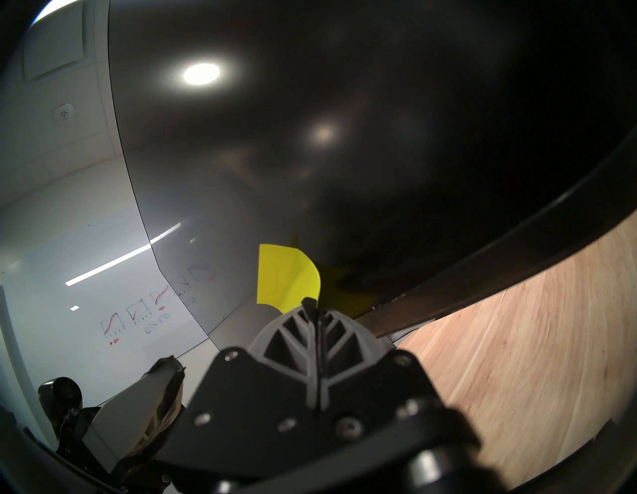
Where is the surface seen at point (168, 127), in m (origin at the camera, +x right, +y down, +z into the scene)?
(-0.113, -0.087, 0.171)

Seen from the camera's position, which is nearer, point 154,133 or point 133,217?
point 154,133

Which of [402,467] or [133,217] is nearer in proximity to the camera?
[402,467]

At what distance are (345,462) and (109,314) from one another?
6.673ft

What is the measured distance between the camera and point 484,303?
0.528 meters

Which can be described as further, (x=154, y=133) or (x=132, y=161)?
(x=132, y=161)

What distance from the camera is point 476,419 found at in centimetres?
25.4

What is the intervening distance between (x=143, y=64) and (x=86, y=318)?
1.976 m

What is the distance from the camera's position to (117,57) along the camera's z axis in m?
0.183

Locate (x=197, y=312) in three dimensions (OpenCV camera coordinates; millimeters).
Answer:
(-241, 145, 476)

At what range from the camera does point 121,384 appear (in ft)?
4.176

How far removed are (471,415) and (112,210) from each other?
2.439 m

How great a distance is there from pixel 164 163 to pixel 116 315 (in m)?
1.834

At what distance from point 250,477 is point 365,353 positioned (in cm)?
4.9

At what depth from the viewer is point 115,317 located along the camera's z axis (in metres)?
1.447

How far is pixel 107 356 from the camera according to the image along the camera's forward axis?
4.318 ft

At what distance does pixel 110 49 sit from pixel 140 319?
180.3 centimetres

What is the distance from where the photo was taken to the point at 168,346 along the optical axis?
1.494 meters

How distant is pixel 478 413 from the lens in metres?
0.260

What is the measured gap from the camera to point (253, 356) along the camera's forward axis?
78mm

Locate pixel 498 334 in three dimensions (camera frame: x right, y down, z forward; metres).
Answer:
(0.325, 0.163, 0.381)

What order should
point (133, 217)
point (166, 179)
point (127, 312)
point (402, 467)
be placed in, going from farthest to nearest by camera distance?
point (133, 217)
point (127, 312)
point (166, 179)
point (402, 467)

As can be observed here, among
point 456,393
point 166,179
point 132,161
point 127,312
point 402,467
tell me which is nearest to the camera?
point 402,467
